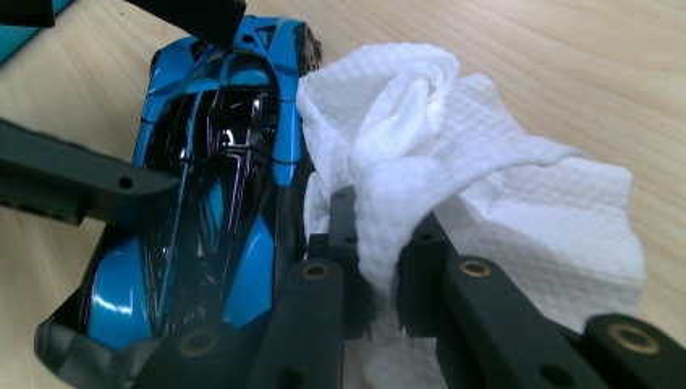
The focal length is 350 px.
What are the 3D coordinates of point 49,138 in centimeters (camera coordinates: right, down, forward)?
(-6.2, -1.2, 7.3)

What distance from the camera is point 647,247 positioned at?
0.338 ft

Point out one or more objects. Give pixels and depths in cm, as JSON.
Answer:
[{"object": "white wipe", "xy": [453, 177], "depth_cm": 7.6}]

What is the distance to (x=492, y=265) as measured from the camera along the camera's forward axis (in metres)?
0.07

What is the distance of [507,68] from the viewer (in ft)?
0.46

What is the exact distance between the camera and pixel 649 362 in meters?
0.05

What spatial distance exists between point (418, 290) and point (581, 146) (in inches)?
3.58

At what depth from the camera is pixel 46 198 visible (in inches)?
3.02

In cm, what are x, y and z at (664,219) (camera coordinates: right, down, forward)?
(9.7, 0.8, 10.6)

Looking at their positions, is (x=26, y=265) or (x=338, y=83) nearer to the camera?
(x=338, y=83)

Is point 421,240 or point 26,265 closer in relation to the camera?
point 421,240

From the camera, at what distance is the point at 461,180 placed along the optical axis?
0.08 meters

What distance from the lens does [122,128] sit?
165 mm

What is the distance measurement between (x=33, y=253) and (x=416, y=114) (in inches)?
6.31

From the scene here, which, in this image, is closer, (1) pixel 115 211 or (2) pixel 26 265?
(1) pixel 115 211

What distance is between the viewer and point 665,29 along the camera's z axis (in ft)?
0.44

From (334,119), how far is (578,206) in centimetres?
7.0

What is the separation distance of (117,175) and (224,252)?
0.105 feet
